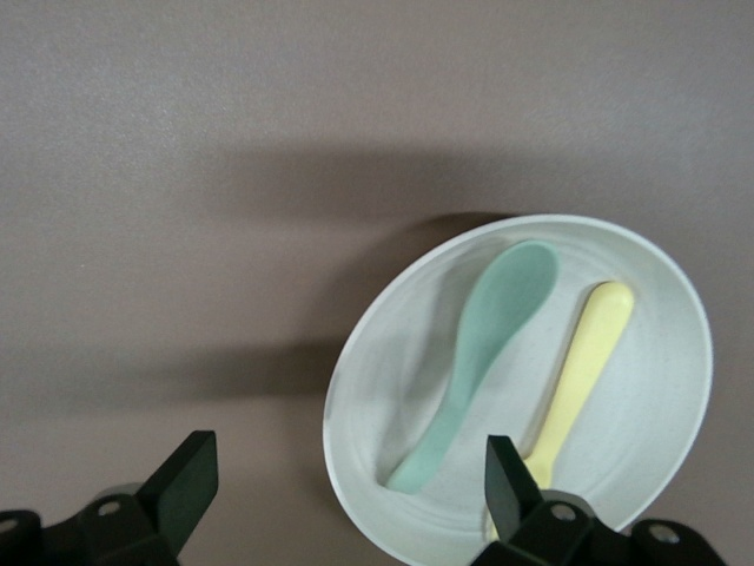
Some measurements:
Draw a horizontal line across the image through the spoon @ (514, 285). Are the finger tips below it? Yes
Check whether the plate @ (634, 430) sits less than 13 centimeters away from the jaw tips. No
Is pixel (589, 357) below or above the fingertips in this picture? Above
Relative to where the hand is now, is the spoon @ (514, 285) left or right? Right
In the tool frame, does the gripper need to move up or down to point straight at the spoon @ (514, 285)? Up
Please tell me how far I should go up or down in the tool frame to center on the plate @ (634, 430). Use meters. Down 0.028 meters
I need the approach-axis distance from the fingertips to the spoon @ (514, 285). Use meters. 0.050 meters
